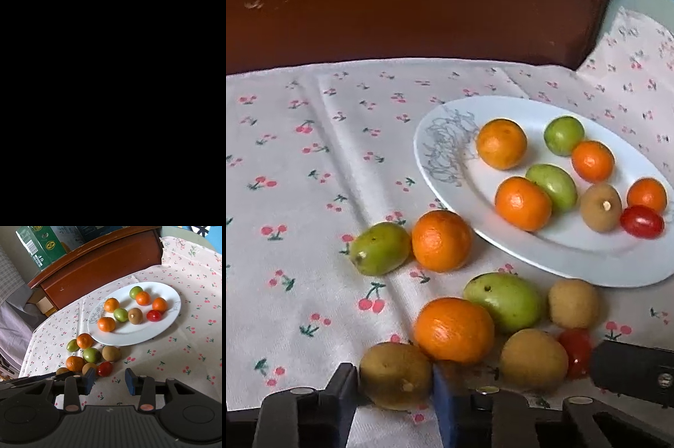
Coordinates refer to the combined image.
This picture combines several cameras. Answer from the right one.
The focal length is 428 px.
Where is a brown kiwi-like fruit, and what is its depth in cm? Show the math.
Pixel: (395, 375)
Edge pixels: (395, 343), (395, 410)
Apparent span = 410 − 343 = 67 px
Physical span ≈ 2.6 cm
Distance = focal length × physical span ÷ apparent span = 428 × 2.6 ÷ 67 = 16.6 cm
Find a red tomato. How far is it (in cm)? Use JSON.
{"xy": [575, 349], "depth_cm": 17.6}
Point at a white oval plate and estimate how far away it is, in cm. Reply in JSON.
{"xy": [570, 252], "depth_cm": 22.6}
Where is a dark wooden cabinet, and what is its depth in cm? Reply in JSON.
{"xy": [387, 1], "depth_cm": 32.9}
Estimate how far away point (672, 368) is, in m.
0.125
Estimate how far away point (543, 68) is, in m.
0.417
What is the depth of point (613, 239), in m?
0.246
